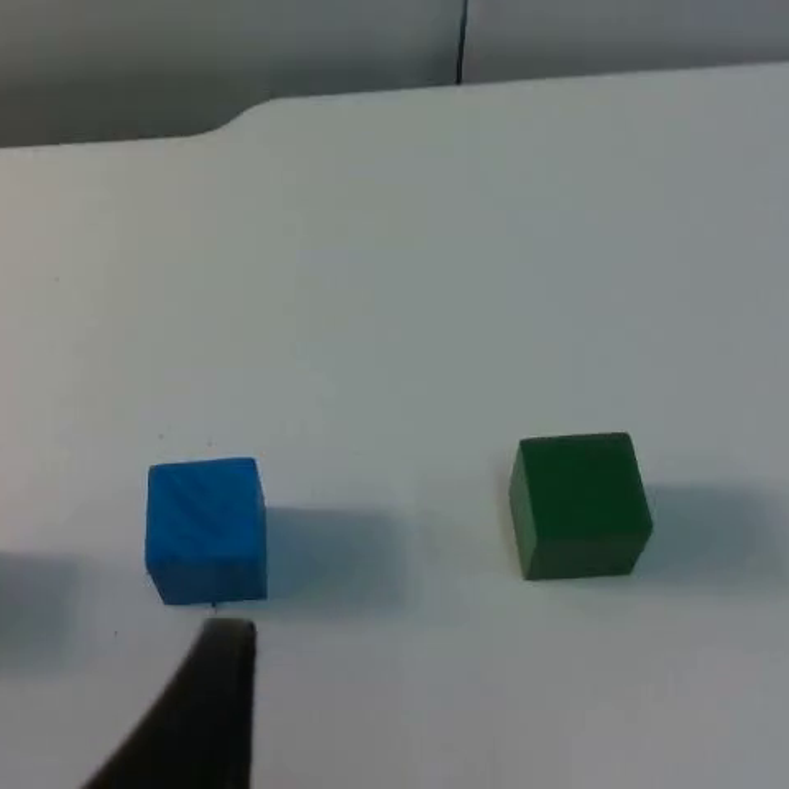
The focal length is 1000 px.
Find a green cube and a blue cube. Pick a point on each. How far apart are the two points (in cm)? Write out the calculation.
Green cube: at (581, 503), depth ≈ 42.8 cm
Blue cube: at (207, 531), depth ≈ 43.3 cm
Gap in the image plane ≈ 16.0 cm
Depth gap = 43.3 - 42.8 = 0.5 cm
Total distance = sqrt(gap in the image plane^2 + depth gap^2) = sqrt(16.0^2 + 0.5^2) = 16.0 cm
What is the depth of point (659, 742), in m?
0.42
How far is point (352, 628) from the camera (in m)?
0.46
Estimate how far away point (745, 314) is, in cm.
53.4
